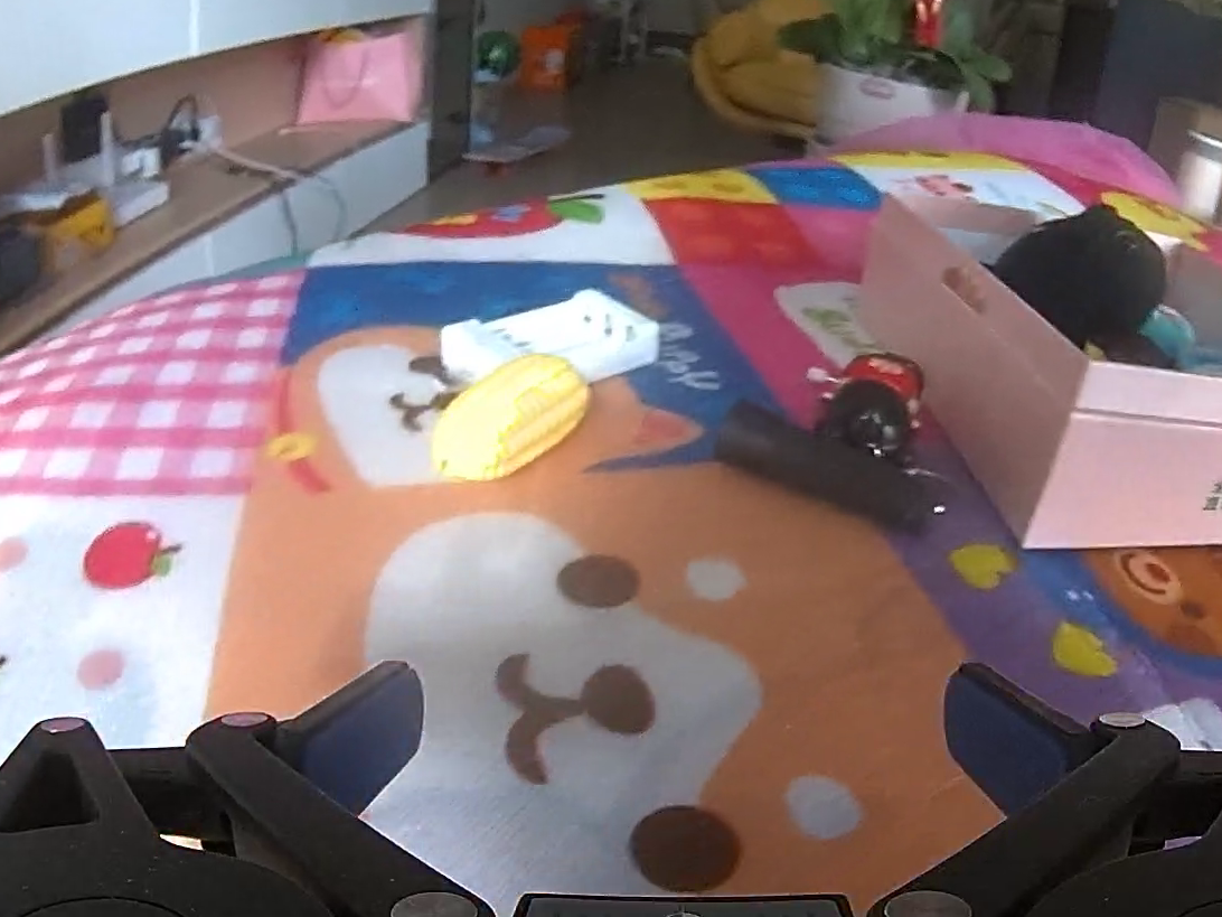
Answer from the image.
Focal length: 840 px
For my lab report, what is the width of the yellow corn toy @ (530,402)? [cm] About 3.0 centimeters, judging by the image.
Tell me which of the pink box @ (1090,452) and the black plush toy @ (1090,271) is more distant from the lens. The black plush toy.
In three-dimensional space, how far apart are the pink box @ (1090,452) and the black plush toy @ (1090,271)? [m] approx 0.140 meters
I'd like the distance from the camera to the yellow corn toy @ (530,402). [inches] Depth: 10.1 inches.
